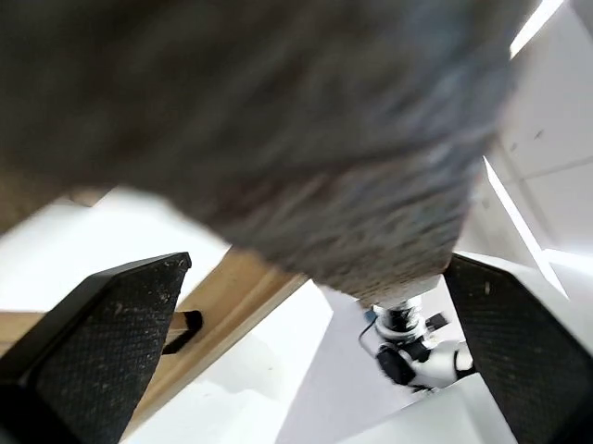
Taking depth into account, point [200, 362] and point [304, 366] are 15 inches apart.
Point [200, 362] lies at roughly 6 inches from the camera.
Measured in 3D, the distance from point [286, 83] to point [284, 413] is 17 inches.
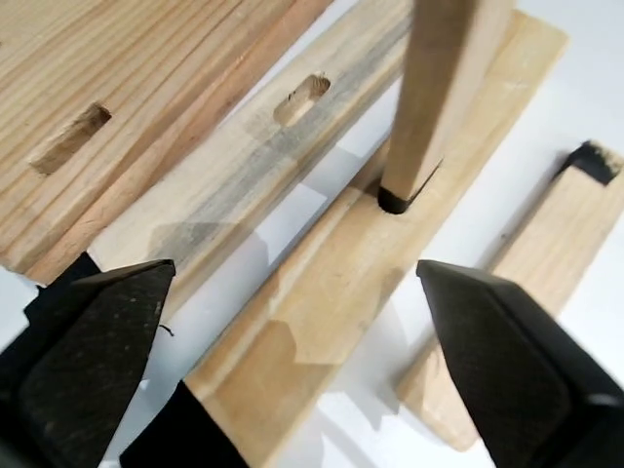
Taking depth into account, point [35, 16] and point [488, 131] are 10 inches apart.
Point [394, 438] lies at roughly 4 inches from the camera.
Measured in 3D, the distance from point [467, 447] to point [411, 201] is 3 inches.
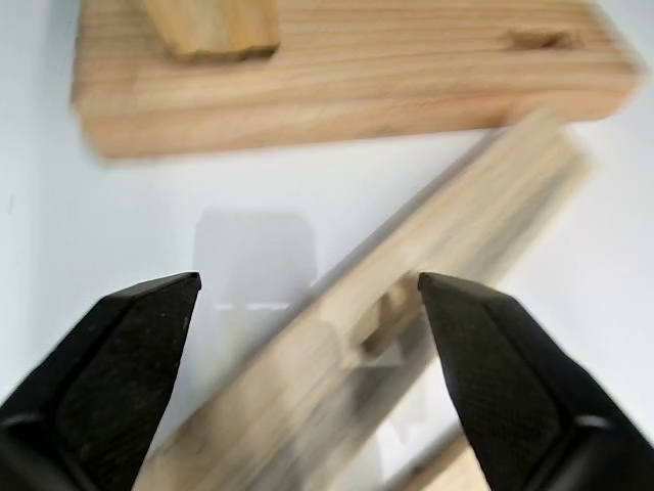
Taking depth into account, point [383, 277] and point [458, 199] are 2 inches apart.
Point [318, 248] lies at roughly 5 inches from the camera.
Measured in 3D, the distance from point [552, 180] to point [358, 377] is 5 inches.
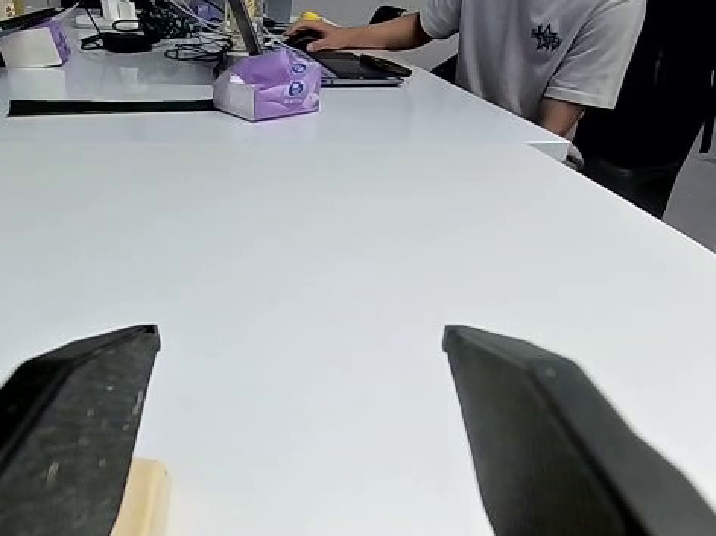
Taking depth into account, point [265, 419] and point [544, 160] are 19 inches apart.
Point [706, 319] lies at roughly 12 inches from the camera.
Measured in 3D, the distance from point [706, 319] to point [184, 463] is 12 inches.
